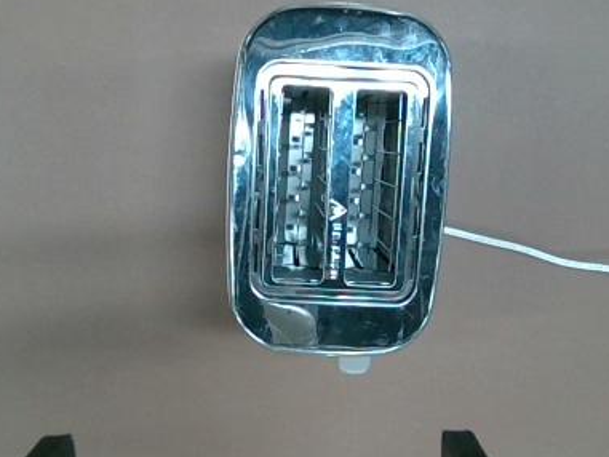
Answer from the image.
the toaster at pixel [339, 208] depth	0.444 metres.
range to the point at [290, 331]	0.450 metres.
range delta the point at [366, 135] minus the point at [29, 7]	-0.125 metres.
